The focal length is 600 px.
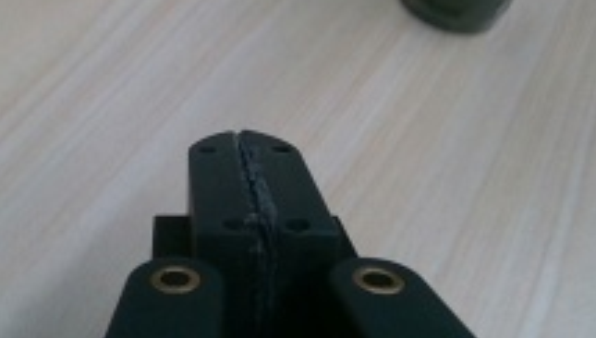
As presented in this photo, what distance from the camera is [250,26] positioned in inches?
7.68

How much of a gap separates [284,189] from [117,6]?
123 millimetres

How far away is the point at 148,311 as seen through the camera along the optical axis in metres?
0.066

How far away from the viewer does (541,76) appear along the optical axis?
0.212 metres

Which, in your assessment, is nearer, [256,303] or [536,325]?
[256,303]

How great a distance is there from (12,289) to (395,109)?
120 mm

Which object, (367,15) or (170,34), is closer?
(170,34)

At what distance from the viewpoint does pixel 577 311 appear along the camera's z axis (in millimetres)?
168

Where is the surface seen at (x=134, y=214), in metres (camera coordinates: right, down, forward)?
(-0.042, 0.012, 0.151)

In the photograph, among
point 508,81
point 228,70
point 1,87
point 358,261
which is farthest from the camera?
point 508,81

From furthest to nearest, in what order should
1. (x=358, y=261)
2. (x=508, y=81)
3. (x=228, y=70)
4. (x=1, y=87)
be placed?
1. (x=508, y=81)
2. (x=228, y=70)
3. (x=1, y=87)
4. (x=358, y=261)

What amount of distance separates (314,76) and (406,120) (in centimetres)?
3.0

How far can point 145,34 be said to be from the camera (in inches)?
7.21

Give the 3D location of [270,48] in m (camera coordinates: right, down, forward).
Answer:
(-0.009, -0.038, 0.192)

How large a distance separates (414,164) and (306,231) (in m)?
0.104

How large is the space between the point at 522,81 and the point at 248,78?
0.090 m

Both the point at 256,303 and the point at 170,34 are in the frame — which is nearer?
the point at 256,303

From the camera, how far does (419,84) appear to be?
19.8cm

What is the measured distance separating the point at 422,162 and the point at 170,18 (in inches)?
3.52

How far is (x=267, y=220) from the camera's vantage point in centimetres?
8.5

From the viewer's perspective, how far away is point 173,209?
0.155m

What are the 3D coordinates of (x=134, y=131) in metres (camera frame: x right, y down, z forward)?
(-0.046, -0.010, 0.164)

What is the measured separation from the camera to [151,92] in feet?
0.565
